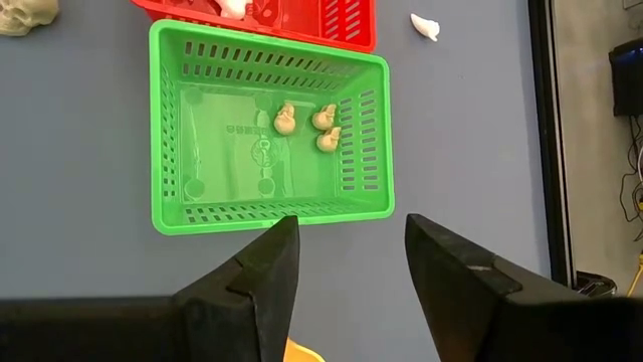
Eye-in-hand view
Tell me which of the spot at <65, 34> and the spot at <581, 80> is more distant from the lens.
the spot at <581, 80>
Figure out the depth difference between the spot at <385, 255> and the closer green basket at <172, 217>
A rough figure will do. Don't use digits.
one hundred thirteen millimetres
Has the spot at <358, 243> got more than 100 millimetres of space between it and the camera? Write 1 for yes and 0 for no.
1
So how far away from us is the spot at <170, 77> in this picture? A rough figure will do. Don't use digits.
two hundred millimetres
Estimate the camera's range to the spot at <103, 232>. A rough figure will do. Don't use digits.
two hundred two millimetres
